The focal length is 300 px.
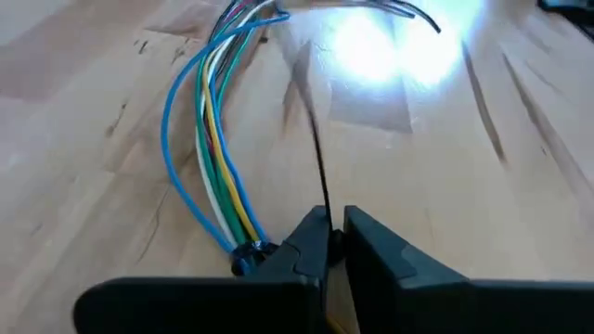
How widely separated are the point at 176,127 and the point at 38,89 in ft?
0.252

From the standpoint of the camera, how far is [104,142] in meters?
0.131

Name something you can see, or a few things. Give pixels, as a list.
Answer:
- thin black zip tie strip (321, 173)
- cables (213, 139)

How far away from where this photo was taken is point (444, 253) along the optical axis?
115mm

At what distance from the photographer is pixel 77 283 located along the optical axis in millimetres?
93

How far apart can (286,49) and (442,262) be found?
15.3 cm

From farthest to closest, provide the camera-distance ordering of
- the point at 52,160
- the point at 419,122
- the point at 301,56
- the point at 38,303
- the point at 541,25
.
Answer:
the point at 541,25 > the point at 301,56 > the point at 419,122 > the point at 52,160 > the point at 38,303

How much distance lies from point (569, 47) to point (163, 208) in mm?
322

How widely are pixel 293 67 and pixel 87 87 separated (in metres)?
0.111

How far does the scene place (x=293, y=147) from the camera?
0.455 ft

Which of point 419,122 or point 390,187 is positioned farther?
point 419,122

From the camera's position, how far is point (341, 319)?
0.084 metres

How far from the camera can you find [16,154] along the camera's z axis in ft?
0.400

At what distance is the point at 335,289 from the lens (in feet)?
0.284

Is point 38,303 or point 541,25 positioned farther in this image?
point 541,25

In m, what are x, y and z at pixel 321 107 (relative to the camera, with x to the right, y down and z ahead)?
(0.012, -0.034, 0.161)

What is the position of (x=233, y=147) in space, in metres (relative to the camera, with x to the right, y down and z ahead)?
(-0.030, -0.010, 0.135)

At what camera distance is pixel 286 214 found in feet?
0.375
